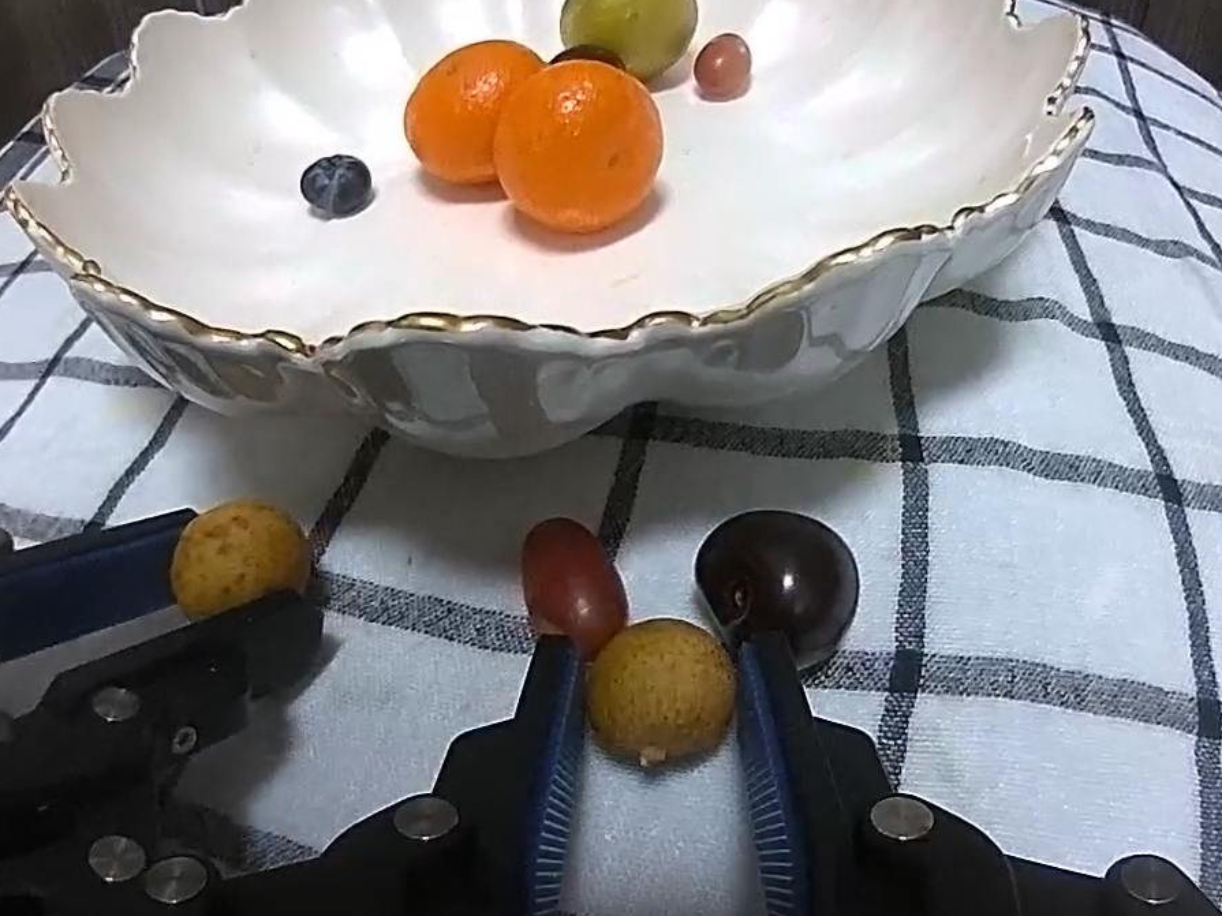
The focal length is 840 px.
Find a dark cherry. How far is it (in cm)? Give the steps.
Pixel: (776, 582)
Endpoints: (705, 540), (852, 617)
Size in pixels = √((852 − 705)² + (617 − 540)²) = 166 px
Real size ≈ 2.8 cm
Depth = focal length × real size / size in pixels = 840 × 2.8 / 166 = 14.2 cm
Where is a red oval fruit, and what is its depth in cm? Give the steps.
Pixel: (575, 582)
Endpoints: (528, 612), (612, 564)
Size in pixels = √((612 − 528)² + (612 − 564)²) = 97 px
Real size ≈ 1.7 cm
Depth = focal length × real size / size in pixels = 840 × 1.7 / 97 = 14.7 cm
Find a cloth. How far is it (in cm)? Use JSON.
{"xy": [1194, 582], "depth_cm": 14.5}
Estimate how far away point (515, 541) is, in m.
0.165
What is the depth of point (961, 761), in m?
0.129
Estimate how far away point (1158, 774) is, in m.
0.121
